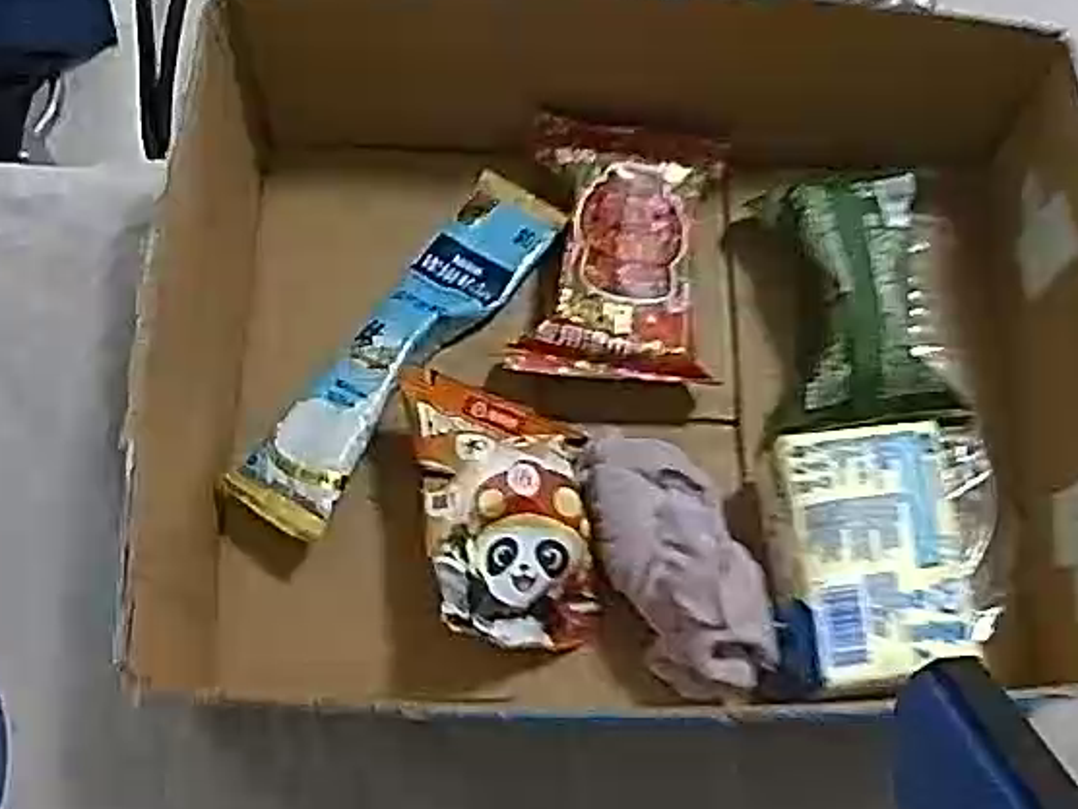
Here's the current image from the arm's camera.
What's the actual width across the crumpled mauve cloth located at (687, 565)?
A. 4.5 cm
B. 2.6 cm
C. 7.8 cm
A. 4.5 cm
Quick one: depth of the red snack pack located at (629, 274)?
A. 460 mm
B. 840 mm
A. 460 mm
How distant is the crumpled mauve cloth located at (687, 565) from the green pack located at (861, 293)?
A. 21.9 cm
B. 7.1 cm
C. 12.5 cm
C. 12.5 cm
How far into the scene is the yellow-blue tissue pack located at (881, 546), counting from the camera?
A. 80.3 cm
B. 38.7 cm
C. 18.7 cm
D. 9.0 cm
B. 38.7 cm
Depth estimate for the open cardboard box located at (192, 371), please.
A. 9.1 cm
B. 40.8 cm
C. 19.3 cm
B. 40.8 cm
